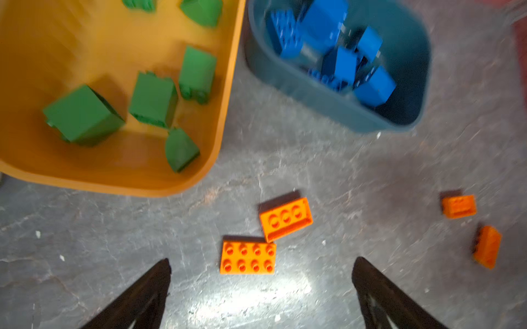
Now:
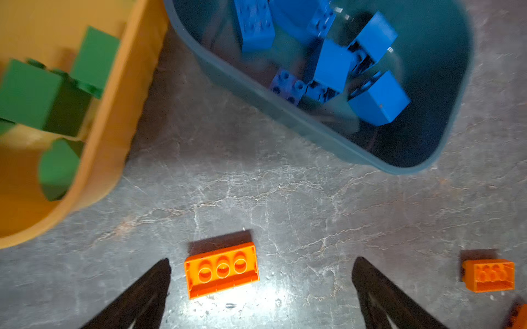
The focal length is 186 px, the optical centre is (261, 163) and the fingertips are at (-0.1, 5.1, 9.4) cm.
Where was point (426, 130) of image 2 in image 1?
[411, 103]
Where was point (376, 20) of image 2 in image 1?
[368, 31]
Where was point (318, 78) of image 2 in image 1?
[338, 73]
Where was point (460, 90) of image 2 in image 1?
[427, 76]
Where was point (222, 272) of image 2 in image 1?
[286, 221]
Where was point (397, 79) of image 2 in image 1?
[386, 72]
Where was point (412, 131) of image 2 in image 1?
[401, 105]
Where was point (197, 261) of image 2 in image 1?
[267, 215]
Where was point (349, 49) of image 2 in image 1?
[354, 53]
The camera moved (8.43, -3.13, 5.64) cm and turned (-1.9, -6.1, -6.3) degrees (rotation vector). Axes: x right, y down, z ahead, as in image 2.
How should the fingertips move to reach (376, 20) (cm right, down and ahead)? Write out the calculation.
Same point in image 1: (368, 31)
Lens distortion: small
Corrected for the turn = (368, 31) rotated by (1.9, 6.1, 6.3) degrees = (416, 26)
Disparity in x = 416 - 376 = 40 px
Pixels from centre = 416 - 261 = 155 px
Depth = (focal length * move right - pixels from centre * move ahead) / disparity = (186 * 8.43 - 155 * 5.64) / 40 = (1567.98 - 874.2) / 40 = 693.78 / 40 = 17.3 cm
Right of the camera ≈ 10.7 cm
Down from the camera ≈ -12.5 cm
Offset = (right, down, depth) - fingertips = (10.7, -12.5, 17.3) - (-0.1, 5.1, 9.4) = (10.8, -17.6, 7.9) cm
Between the fingers? no
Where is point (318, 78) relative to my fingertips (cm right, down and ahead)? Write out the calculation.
Same point in image 1: (338, 73)
Lens distortion: small
Corrected for the turn = (338, 73) rotated by (1.9, 6.1, 6.3) degrees = (375, 71)
Disparity in x = 375 - 318 = 57 px
Pixels from centre = 375 - 261 = 114 px
Depth = (focal length * move right - pixels from centre * move ahead) / disparity = (186 * 8.43 - 114 * 5.64) / 57 = (1567.98 - 642.96) / 57 = 925.02 / 57 = 16.2 cm
Right of the camera ≈ 5.0 cm
Down from the camera ≈ -7.0 cm
Offset = (right, down, depth) - fingertips = (5.0, -7.0, 16.2) - (-0.1, 5.1, 9.4) = (5.1, -12.1, 6.8) cm
Between the fingers? no
